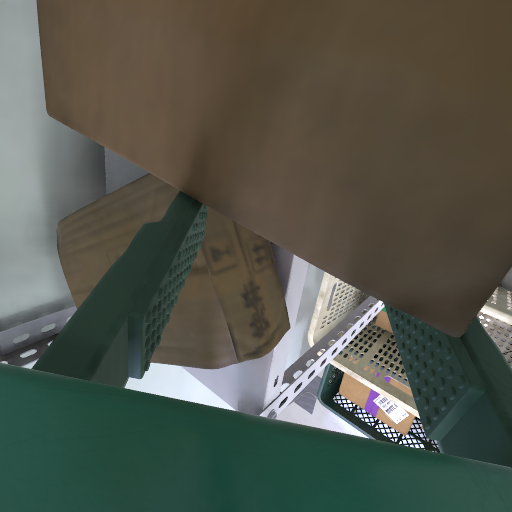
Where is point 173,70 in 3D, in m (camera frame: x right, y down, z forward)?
(-0.025, -0.057, 0.109)

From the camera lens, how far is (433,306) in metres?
0.08

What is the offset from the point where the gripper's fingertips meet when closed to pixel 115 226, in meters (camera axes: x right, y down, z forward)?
(-0.150, -0.017, 0.190)

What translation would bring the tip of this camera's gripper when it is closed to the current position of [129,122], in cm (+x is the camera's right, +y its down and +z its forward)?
(-6.4, -3.8, -1.4)

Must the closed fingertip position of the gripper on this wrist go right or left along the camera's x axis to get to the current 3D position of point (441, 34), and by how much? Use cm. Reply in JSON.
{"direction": "right", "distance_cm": 1.7}

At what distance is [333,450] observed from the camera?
0.148 feet

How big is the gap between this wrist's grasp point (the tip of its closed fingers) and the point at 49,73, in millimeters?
131

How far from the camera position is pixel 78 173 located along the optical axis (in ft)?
1.52

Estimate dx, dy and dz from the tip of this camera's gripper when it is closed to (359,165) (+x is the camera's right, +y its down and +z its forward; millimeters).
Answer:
(7, -9, -64)

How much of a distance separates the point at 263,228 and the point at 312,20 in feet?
0.17

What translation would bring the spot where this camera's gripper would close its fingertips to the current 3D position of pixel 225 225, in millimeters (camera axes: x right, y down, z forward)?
(-41, -13, 136)

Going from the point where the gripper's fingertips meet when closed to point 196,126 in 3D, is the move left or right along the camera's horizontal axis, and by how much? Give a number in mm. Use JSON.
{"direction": "left", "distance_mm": 35}

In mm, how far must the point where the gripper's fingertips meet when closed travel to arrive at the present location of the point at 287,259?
171

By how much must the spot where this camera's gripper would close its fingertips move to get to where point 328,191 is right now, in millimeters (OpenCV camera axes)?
(1, -5, -57)

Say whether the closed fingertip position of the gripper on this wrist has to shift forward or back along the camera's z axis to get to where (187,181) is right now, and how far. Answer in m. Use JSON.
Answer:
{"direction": "back", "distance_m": 0.027}

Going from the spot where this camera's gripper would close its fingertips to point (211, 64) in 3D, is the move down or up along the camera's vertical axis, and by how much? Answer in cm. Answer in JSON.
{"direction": "up", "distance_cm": 4.2}

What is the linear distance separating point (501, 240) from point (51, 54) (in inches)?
7.05

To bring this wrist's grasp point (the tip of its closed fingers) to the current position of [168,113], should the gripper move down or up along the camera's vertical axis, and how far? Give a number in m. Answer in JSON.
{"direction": "up", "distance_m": 0.035}

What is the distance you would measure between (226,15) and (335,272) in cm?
7.2

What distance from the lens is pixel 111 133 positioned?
0.462 ft
